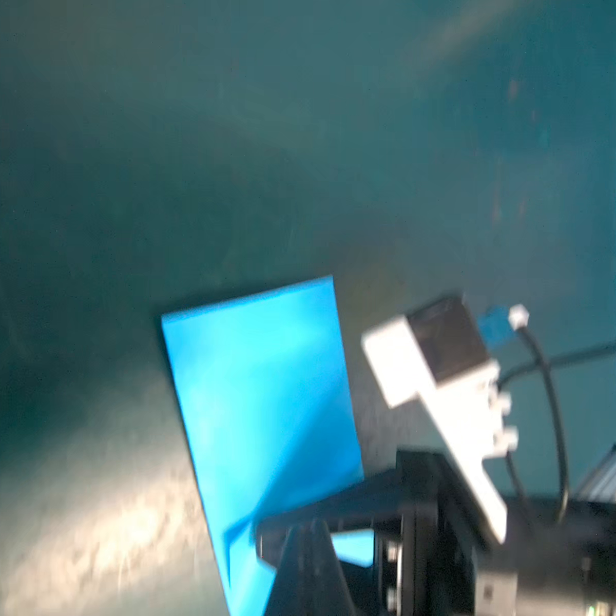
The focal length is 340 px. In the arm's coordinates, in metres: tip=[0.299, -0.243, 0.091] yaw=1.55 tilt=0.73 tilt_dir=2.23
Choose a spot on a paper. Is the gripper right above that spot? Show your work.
Paper: at (263, 383)
Spot straight below the gripper: (205, 441)
Offset right in the image ≈ 0.030 m
Offset up in the image ≈ 0.022 m
Image right, in the arm's axes = (cos(yaw), sin(yaw)) = (cos(1.55), sin(1.55)) = (0.021, 1.000)
Image up, in the arm's axes = (-sin(yaw), cos(yaw)) = (-1.000, 0.021)
Move = offset right × image right + offset up × image up = 0.030 × (0.021, 1.000) + 0.022 × (-1.000, 0.021) = (-0.021, 0.030) m
New position = tip + move = (0.299, -0.243) + (-0.021, 0.030) = (0.278, -0.213) m
Length of the move = √((-0.021)² + 0.030²) = 0.037 m
Lined up (within 0.02 m)? 0.037 ≥ 0.02, so no
